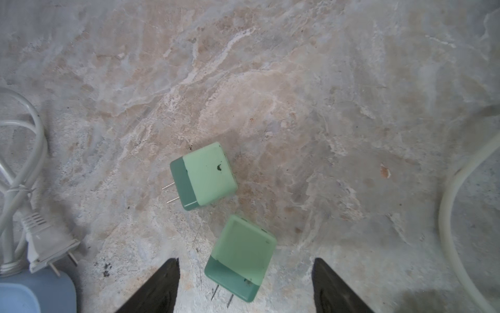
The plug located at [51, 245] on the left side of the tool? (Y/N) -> Y
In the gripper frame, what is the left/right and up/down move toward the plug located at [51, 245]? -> left by 6.2 in / down by 1.3 in
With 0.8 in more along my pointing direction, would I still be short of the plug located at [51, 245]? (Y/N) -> Y
